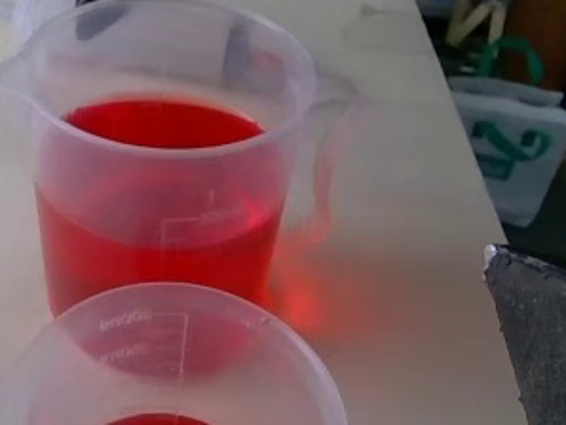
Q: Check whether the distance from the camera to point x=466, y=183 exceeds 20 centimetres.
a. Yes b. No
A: a
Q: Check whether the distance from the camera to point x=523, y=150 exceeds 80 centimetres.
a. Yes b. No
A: a
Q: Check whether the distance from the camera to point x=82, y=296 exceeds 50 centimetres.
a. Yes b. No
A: b
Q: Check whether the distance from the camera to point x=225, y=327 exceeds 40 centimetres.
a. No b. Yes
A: a
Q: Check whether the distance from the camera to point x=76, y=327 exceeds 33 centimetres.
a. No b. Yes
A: a
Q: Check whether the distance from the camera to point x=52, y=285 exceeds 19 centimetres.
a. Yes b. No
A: a
